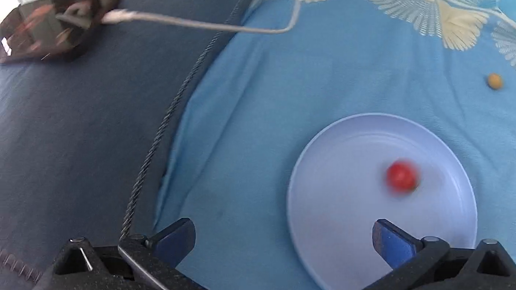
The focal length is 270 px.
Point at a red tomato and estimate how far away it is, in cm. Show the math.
Pixel: (401, 176)
Opposite edges: (402, 160), (402, 194)
Size in pixels = 194 - 160 = 34 px
Actual size: about 3.2 cm
Distance = focal length * actual size / size in pixels = 270 * 3.2 / 34 = 25.4 cm
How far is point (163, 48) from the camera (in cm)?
21.3
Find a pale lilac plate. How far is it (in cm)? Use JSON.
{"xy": [330, 167], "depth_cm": 25.7}
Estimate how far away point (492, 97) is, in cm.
32.8
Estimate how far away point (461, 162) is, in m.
0.274
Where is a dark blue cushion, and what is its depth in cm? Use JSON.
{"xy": [92, 130], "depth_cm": 15.4}
